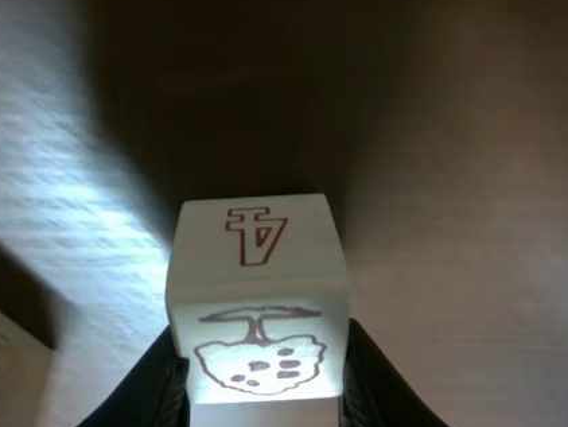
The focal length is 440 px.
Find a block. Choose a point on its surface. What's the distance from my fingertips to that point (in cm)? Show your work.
Where the fingertips would meet: pixel (254, 359), depth ≈ 9.5 cm
Block: pixel (257, 282), depth ≈ 7.6 cm
Forward = object depth - fingertip depth = 7.6 - 9.5 = -1.9 cm
Right of the fingertips ≈ 0.1 cm
Down from the fingertips ≈ -2.0 cm
Distance = sqrt(forward^2 + right^2 + down^2) = sqrt((-1.9)^2 + 0.1^2 + (-2.0)^2) = 2.8 cm
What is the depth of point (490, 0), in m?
0.081
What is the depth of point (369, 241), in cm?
10.7
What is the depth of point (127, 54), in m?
0.078
